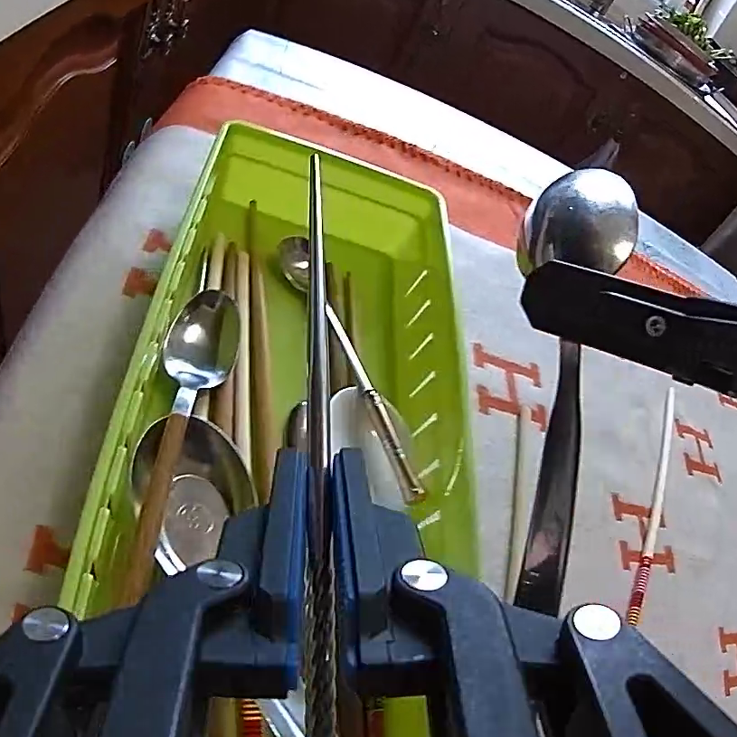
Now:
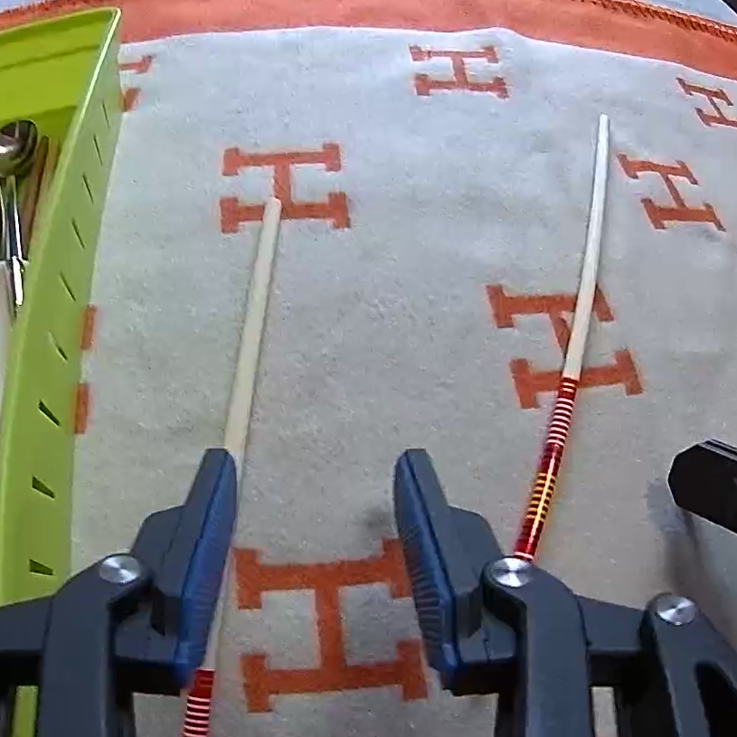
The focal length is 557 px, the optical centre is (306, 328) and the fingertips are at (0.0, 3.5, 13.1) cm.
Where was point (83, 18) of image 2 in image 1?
[411, 187]
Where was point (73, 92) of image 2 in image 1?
[377, 241]
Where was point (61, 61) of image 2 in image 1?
[373, 208]
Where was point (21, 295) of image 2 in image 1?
[395, 436]
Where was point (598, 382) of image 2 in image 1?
[657, 562]
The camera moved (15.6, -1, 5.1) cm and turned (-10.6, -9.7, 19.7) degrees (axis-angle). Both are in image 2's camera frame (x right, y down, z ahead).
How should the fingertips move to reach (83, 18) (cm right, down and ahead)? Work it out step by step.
Same point in image 1: (411, 187)
Lens distortion: too large to triangulate
Estimated depth ≈ 19.6 cm
Right of the camera ≈ -9.5 cm
Down from the camera ≈ -13.2 cm
From the fingertips = (right, down, depth) - fingertips = (-9.5, -13.2, 19.6) - (0.0, 3.5, 13.1) = (-9.5, -16.7, 6.5) cm
Would closing now pinch that exact spot? no
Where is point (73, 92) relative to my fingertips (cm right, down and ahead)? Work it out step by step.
Same point in image 1: (377, 241)
Lens distortion: too large to triangulate
Estimated depth ≈ 22.3 cm
Right of the camera ≈ -10.7 cm
Down from the camera ≈ -10.8 cm
From the fingertips = (right, down, depth) - fingertips = (-10.7, -10.8, 22.3) - (0.0, 3.5, 13.1) = (-10.7, -14.3, 9.2) cm
Would closing now pinch that exact spot? no
